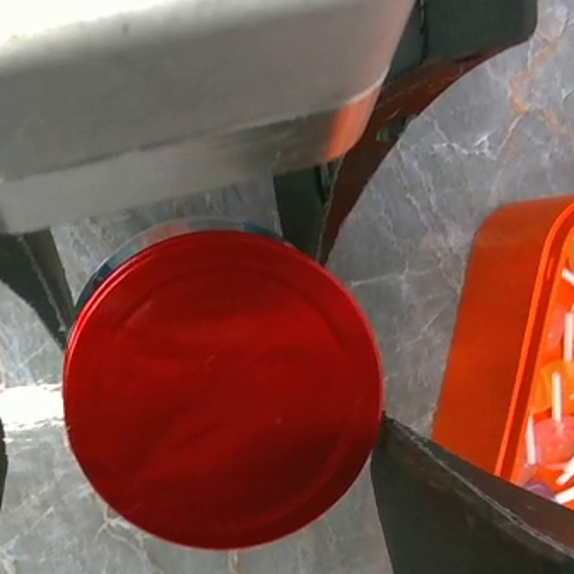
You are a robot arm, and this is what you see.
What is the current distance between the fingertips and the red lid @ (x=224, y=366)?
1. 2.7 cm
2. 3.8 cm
1. 2.7 cm
